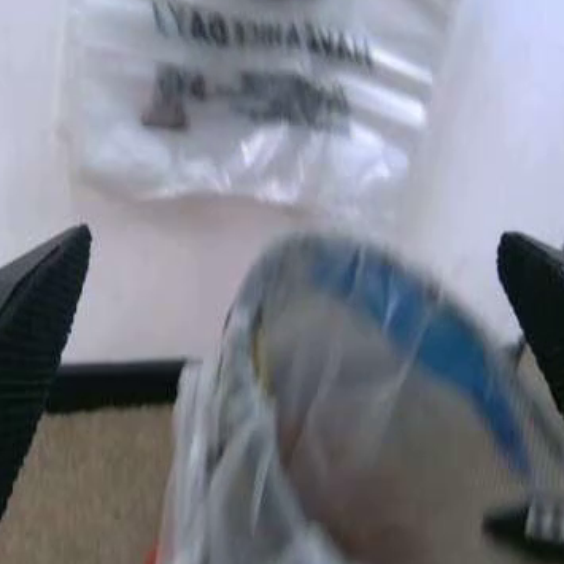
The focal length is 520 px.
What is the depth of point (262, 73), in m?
0.451
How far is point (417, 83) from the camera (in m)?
0.451
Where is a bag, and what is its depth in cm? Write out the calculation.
Position in the image: (262, 2)
Edges: (71, 6), (444, 45)
Size in pixels = √((444 − 71)² + (45 − 6)²) = 375 px
Actual size ≈ 30.0 cm
Distance from the camera = focal length × actual size / size in pixels = 520 × 30.0 / 375 = 41.6 cm
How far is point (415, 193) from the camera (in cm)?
59.0
